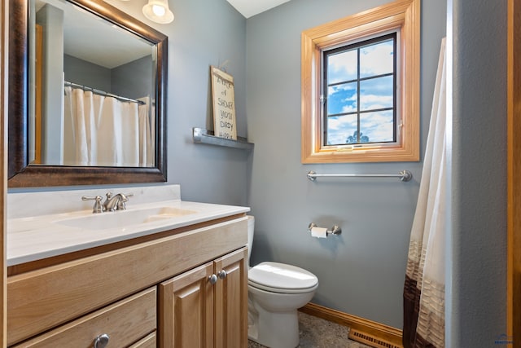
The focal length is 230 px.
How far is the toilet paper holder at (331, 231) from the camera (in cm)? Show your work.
Edges: (308, 228), (341, 231)
True size ≈ 24.3 cm
Size in the image = √((341 − 308)² + (231 − 228)²) = 33 px
Distance = focal length × true size ÷ size in the image = 230 × 24.3 ÷ 33 = 169.4 cm
